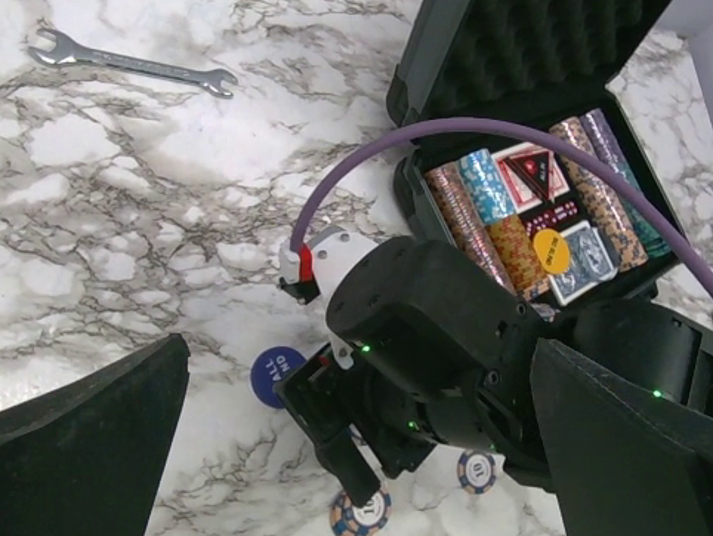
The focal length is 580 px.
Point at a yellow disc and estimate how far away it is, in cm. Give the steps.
Pixel: (551, 248)
Endpoints: (542, 230), (562, 271)
Size in pixels = √((562 - 542)² + (271 - 230)²) = 46 px
Physical size ≈ 4.6 cm
Distance from the camera = focal length × physical size / size in pixels = 580 × 4.6 / 46 = 58.0 cm
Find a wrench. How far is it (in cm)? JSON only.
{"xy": [68, 51], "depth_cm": 43.4}
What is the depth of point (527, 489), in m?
0.531
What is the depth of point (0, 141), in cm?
39.6
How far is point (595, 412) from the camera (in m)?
0.107
